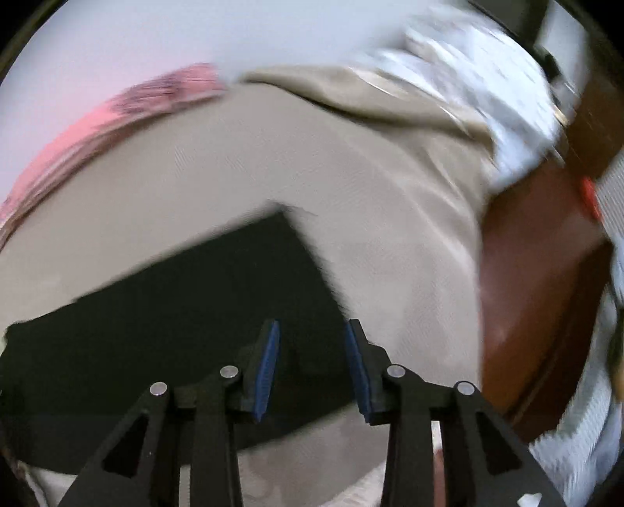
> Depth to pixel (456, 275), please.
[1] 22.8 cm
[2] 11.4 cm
[1] 22.8 cm
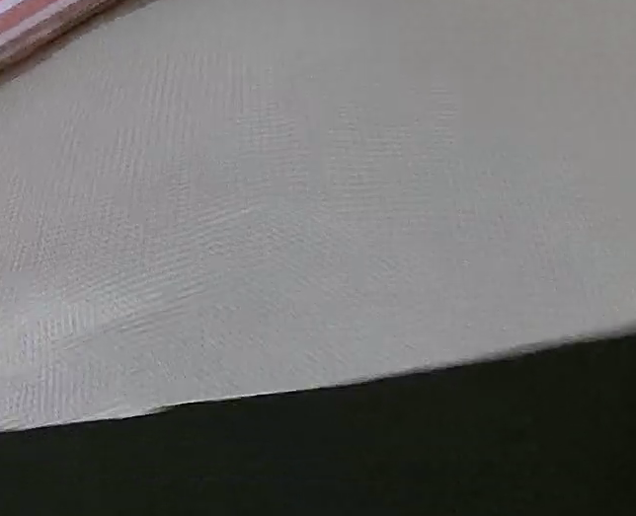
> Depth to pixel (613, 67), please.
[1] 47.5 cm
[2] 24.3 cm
[2] 24.3 cm
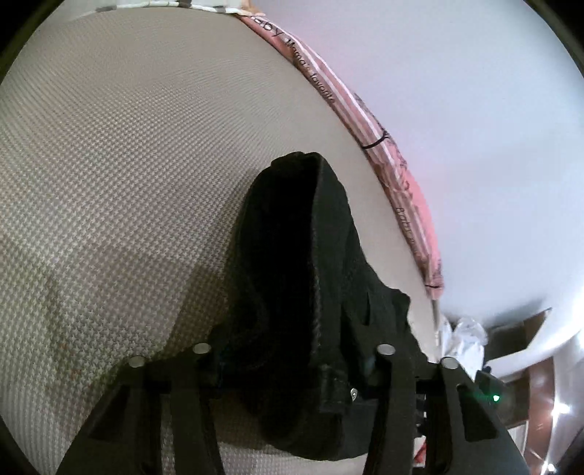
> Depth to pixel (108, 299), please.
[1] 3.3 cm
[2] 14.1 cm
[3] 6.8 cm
[3] 6.8 cm
